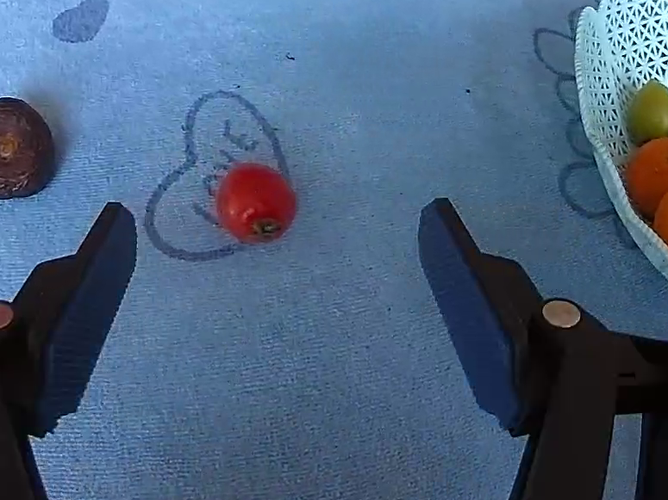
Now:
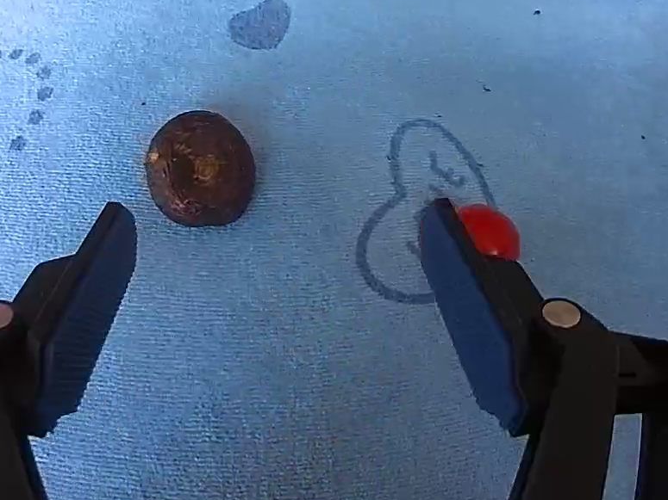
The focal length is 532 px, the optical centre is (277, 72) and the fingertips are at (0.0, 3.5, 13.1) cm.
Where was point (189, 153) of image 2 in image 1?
out of view
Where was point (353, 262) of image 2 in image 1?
[141, 225]
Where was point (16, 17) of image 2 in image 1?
out of view
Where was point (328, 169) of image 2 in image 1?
[128, 143]
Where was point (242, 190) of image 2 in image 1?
[41, 164]
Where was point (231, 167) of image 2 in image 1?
[28, 144]
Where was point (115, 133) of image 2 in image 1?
out of view
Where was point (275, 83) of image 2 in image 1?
[87, 71]
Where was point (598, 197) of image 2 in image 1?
[409, 153]
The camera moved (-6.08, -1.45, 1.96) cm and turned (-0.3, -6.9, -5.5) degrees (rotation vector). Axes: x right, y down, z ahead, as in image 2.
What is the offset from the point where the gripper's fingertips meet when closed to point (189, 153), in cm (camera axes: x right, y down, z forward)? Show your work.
In image 1: out of view, so can't triangulate
Depth ≈ 18.0 cm
Right of the camera = (x - centre x) × depth / focal length = (189 - 277) × 18.0 / 532 = -3.0 cm
Down from the camera = (y - centre y) × depth / focal length = (153 - 72) × 18.0 / 532 = 2.7 cm
From the fingertips = (right, down, depth) - fingertips = (-3.0, 2.7, 18.0) - (0.0, 3.5, 13.1) = (-3.0, -0.8, 4.9) cm
Is that point where the fingertips would close? no
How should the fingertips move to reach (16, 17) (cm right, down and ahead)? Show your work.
In image 1: out of view, so can't triangulate
Depth ≈ 25.7 cm
Right of the camera ≈ -13.8 cm
Down from the camera ≈ -2.9 cm
From the fingertips = (right, down, depth) - fingertips = (-13.8, -2.9, 25.7) - (0.0, 3.5, 13.1) = (-13.8, -6.4, 12.6) cm
Is that point where the fingertips would close? no
